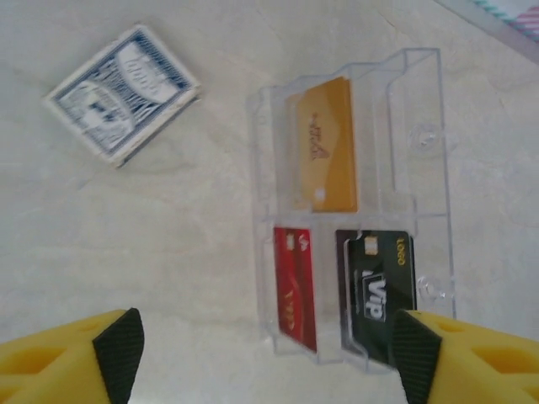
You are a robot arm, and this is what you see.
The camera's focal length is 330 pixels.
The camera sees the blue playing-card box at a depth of 23.4 centimeters.
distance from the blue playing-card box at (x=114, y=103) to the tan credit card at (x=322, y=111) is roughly 14.7 centimeters
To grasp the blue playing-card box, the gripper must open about 9.0 centimeters.
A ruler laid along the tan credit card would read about 8.6 centimeters.
